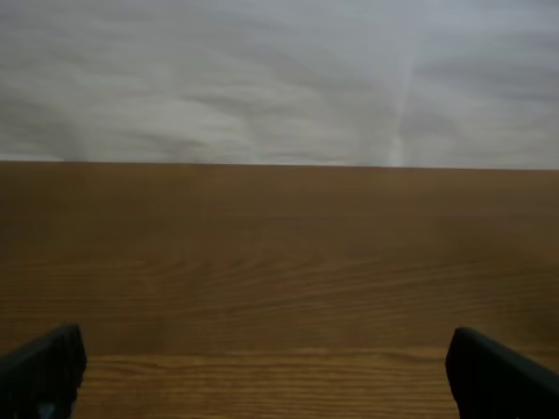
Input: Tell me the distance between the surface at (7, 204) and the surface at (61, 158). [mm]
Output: 148 millimetres
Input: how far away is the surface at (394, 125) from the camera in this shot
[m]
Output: 0.638 metres
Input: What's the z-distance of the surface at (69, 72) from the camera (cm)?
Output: 54.9 centimetres
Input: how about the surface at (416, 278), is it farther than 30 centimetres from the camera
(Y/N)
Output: Y
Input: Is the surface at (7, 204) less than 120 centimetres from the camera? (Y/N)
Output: Y
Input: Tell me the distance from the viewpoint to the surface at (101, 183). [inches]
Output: 21.8 inches
